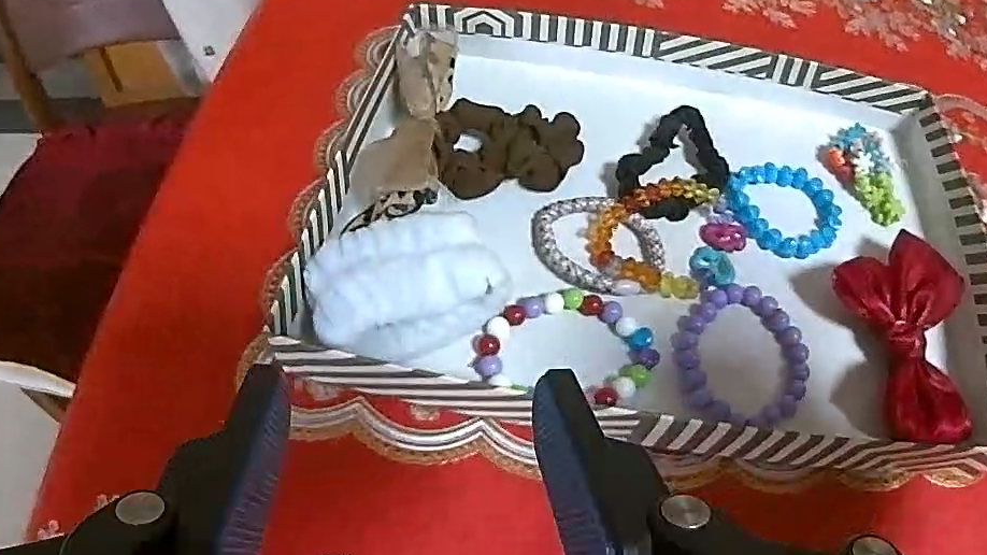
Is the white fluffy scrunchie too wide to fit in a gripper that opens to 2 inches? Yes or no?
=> Yes.
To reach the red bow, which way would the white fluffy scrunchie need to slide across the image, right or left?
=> right
